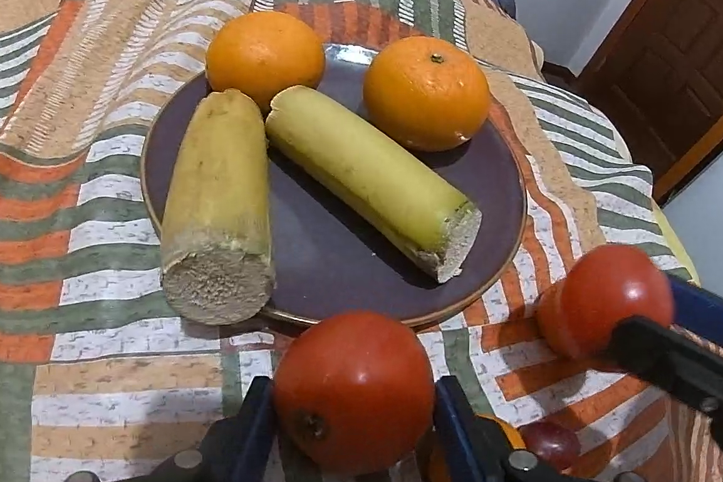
To fit around the tomato @ (354,382), the fingers should spread 47 mm.
Comparing the dark plate and the tomato @ (354,382), the smaller distance from the camera belongs to the tomato.
